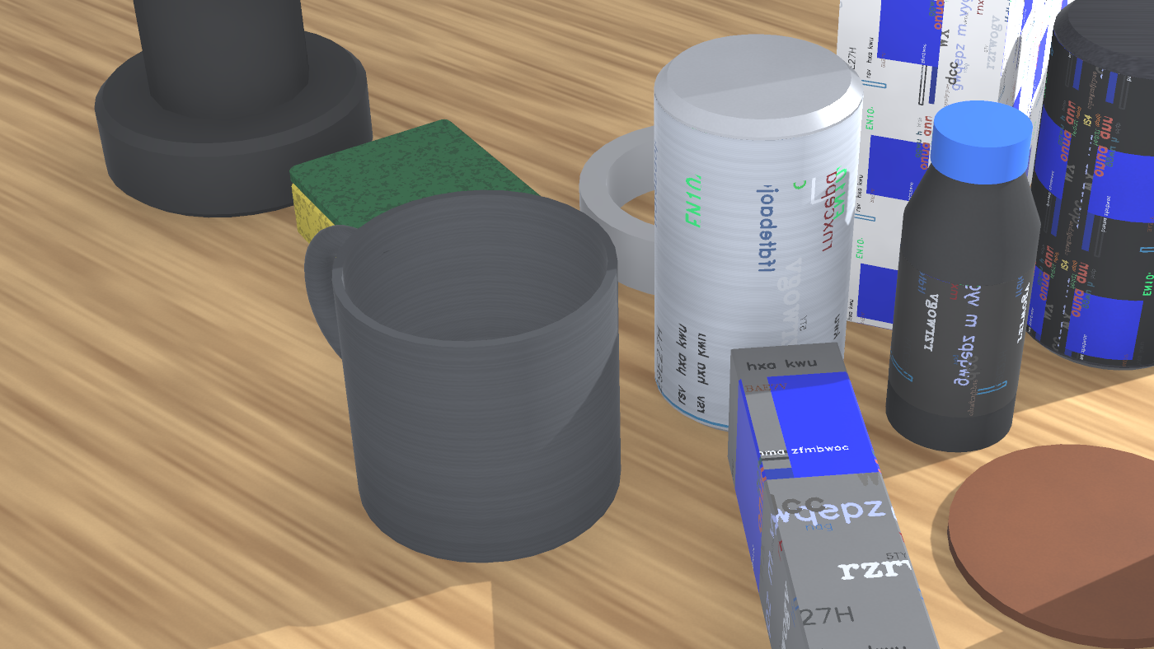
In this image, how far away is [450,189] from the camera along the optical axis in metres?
0.690

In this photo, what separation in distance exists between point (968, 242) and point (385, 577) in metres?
0.209

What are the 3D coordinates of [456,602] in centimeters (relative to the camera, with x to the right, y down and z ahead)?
(-3.7, 8.5, 54.8)

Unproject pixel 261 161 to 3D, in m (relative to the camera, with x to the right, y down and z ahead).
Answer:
(-0.127, -0.066, 0.720)

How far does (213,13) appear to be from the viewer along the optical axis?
70.5 cm

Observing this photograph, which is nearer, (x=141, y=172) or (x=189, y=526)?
(x=189, y=526)

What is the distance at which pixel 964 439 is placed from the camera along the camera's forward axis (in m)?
0.597

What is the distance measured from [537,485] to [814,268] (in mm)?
114

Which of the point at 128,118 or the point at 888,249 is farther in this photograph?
the point at 128,118

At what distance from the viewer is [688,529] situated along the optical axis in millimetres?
572

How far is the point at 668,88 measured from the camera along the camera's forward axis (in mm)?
560

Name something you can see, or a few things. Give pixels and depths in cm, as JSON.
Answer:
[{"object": "mug", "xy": [480, 408], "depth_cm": 52.7}]

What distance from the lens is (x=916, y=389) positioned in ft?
1.945

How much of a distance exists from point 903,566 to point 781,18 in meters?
0.441

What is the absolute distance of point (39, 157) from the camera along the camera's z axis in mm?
781

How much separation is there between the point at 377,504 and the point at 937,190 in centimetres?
20.2

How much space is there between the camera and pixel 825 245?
1.873 feet

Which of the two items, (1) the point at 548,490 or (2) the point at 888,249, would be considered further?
(2) the point at 888,249
